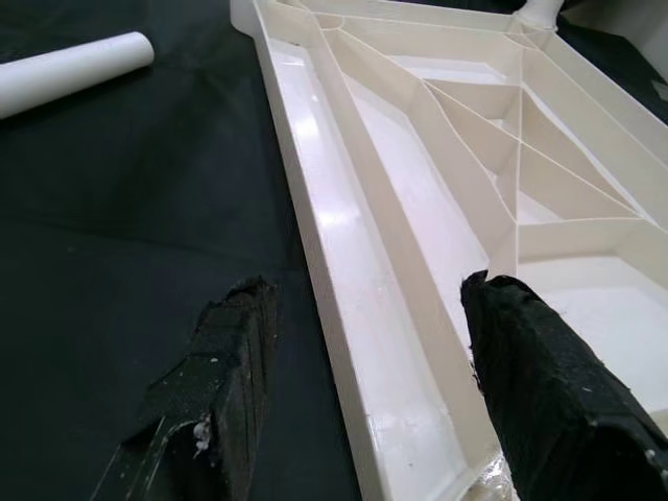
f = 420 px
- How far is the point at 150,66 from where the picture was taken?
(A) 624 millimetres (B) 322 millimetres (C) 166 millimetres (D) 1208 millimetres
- (B) 322 millimetres
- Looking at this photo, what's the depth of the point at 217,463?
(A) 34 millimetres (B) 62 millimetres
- (B) 62 millimetres
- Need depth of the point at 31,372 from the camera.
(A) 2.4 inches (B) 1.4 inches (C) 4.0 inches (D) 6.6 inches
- (D) 6.6 inches
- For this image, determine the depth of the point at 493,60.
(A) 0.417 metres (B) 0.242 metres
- (A) 0.417 metres
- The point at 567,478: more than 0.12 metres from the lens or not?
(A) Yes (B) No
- (B) No
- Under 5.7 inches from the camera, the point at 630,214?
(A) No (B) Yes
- (A) No
